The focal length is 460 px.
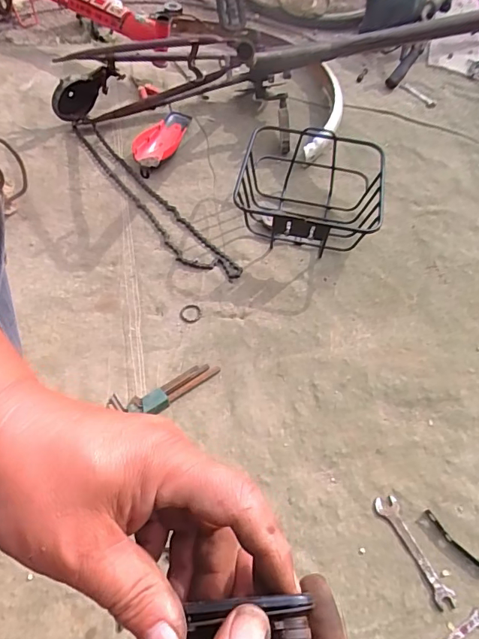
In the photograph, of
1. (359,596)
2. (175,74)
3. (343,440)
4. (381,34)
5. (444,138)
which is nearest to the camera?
(359,596)

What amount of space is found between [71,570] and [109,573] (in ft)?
0.048

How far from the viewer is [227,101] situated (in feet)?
3.592

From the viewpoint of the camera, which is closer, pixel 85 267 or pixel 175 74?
pixel 85 267

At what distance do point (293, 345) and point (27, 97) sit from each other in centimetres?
90.0

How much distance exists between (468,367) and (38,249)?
802 millimetres

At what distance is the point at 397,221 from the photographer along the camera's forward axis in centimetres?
91.9

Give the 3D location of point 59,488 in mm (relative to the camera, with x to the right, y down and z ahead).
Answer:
(-69, 65, 178)

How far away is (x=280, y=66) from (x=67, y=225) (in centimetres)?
54.9

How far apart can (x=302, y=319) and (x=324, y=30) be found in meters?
0.835

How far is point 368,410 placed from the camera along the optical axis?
2.388 ft

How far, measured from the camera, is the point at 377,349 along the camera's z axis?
778 mm

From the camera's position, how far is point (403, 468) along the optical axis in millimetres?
685

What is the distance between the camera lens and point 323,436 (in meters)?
0.706

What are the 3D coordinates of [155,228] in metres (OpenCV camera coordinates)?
(-0.164, -0.179, 0.903)

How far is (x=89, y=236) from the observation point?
904 mm

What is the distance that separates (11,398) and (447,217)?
93.0 cm

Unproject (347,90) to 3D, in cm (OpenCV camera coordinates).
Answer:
(25.9, -54.5, 109.9)

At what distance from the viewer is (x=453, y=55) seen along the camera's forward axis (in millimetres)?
1156

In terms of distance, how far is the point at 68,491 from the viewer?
0.178m

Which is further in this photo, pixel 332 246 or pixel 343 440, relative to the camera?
pixel 332 246

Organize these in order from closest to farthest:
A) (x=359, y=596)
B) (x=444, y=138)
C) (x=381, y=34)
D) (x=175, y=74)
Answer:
1. (x=359, y=596)
2. (x=381, y=34)
3. (x=444, y=138)
4. (x=175, y=74)

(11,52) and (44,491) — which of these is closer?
(44,491)
